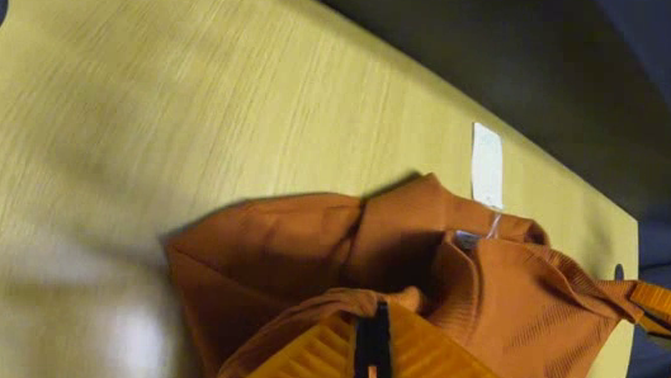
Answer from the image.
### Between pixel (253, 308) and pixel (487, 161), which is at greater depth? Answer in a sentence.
Between pixel (253, 308) and pixel (487, 161), the greater distance from the camera belongs to pixel (487, 161).

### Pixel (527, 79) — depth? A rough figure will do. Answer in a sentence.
In this image, the depth of pixel (527, 79) is roughly 262 mm.

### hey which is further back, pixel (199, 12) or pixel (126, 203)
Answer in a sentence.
Of pixel (199, 12) and pixel (126, 203), the one with the larger depth is pixel (199, 12).

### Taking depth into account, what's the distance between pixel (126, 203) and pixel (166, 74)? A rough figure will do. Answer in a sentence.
Going straight from pixel (126, 203) to pixel (166, 74) covers 82 mm.

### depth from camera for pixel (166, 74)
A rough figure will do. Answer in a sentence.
Pixel (166, 74) sits 200 mm from the camera.

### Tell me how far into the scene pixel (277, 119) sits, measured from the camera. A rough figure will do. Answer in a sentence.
The depth of pixel (277, 119) is 236 mm.

